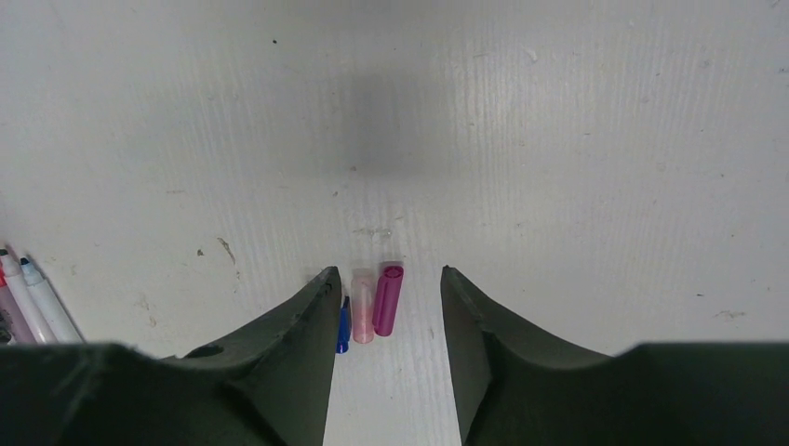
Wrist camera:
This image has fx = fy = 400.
distance from fingertips to the pale pink cap at x=363, y=308?
(a) 55.8 cm (b) 30.2 cm (c) 16.3 cm (d) 8.8 cm
d

How far apart are the fingertips and the magenta cap at x=388, y=299?
(a) 8.0 cm (b) 5.3 cm
a

